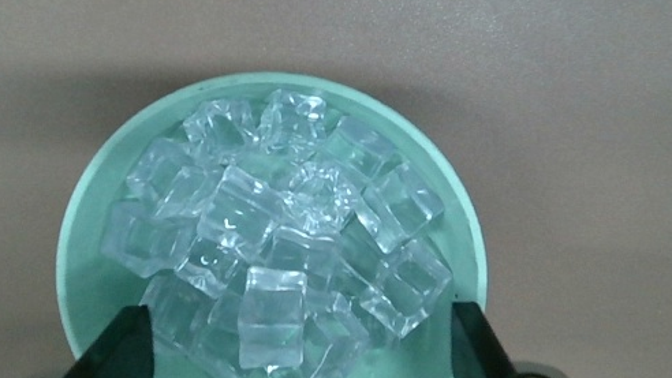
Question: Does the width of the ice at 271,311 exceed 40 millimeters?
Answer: No.

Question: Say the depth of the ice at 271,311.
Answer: 18.8 centimeters.

